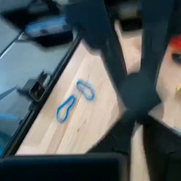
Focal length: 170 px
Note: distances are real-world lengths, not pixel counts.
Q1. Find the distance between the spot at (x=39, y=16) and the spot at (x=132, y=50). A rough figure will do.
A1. around 0.4 meters

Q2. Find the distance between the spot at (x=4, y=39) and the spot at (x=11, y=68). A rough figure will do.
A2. around 0.7 meters

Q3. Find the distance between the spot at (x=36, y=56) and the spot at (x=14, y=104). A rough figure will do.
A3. around 0.7 meters

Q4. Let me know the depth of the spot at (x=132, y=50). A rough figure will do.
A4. around 0.5 meters

